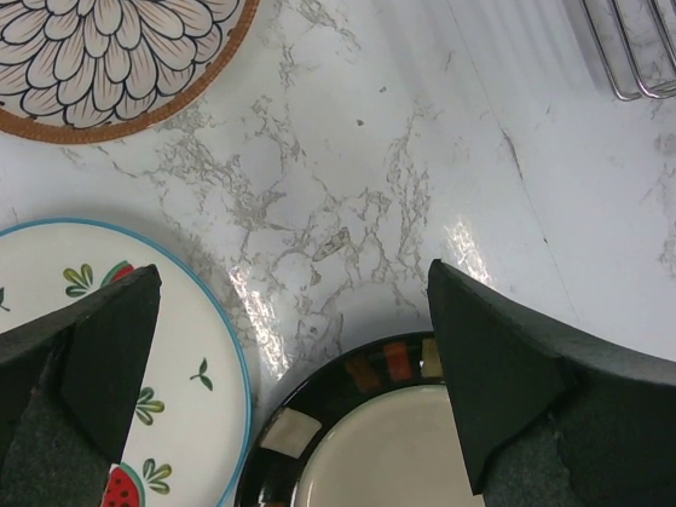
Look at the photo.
Report fingertip-to-dark-rimmed plate @ 387,441 range.
a. 8.5 cm
b. 16.6 cm
Answer:
b
Give the straight-line distance between the brown petal plate @ 85,11 and the tool tip.
a. 42.8 cm
b. 15.4 cm
c. 21.6 cm
d. 30.4 cm
Answer:
c
